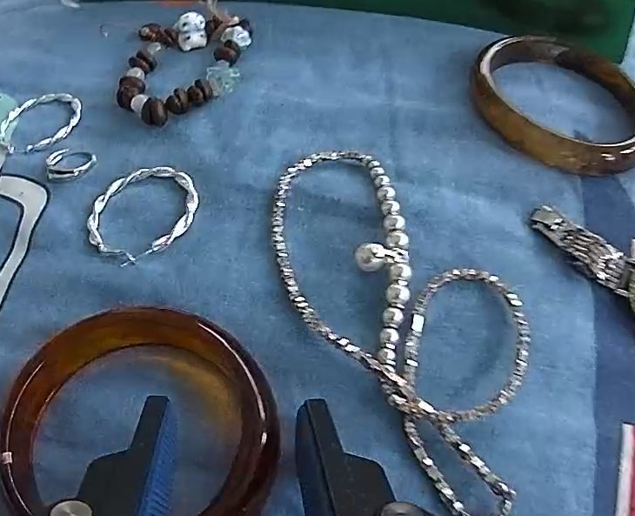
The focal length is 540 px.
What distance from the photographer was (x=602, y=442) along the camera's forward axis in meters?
0.116

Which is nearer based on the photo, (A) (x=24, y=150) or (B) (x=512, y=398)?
(B) (x=512, y=398)

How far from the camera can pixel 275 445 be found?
0.390ft

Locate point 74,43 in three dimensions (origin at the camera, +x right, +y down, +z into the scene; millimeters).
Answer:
(-123, -114, 243)

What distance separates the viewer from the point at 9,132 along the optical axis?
20.4 centimetres

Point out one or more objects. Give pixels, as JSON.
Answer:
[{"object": "amber bangle", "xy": [137, 429]}]

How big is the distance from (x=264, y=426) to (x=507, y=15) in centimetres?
19.9

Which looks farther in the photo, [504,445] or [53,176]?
[53,176]

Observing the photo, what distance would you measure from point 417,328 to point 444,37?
14.3 centimetres

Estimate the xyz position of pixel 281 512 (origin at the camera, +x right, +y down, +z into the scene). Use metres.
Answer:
(-0.007, 0.058, 0.112)

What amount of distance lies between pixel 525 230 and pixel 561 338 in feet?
0.119

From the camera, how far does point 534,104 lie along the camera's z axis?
0.618 ft

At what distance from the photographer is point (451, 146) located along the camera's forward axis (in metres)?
0.177

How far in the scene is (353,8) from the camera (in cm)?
23.3

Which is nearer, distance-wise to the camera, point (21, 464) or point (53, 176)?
point (21, 464)

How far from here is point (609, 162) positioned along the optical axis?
0.537 feet

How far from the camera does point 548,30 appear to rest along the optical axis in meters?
0.211

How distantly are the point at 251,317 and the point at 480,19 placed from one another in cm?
17.1
